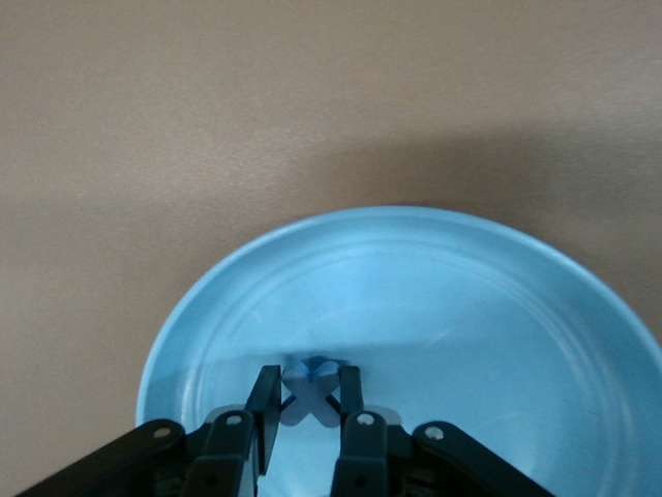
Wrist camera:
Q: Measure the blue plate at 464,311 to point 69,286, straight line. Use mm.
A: 172 millimeters.
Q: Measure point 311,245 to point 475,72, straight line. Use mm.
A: 84 millimeters.
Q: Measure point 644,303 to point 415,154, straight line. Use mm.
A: 102 millimeters.
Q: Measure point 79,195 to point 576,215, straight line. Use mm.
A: 200 millimeters.
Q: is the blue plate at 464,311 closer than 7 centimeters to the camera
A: No.
